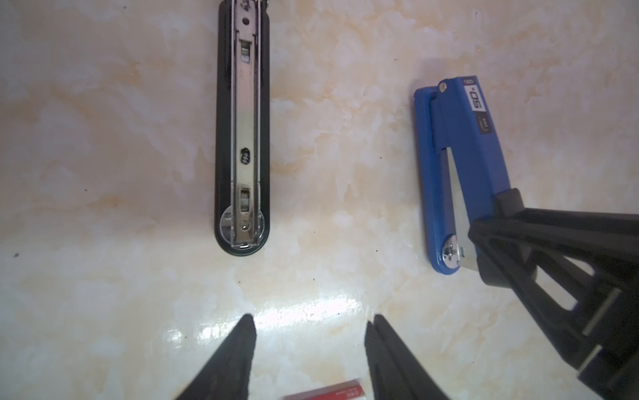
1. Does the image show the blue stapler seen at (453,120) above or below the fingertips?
above
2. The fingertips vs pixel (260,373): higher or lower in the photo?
higher
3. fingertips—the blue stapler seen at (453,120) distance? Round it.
roughly 6 in
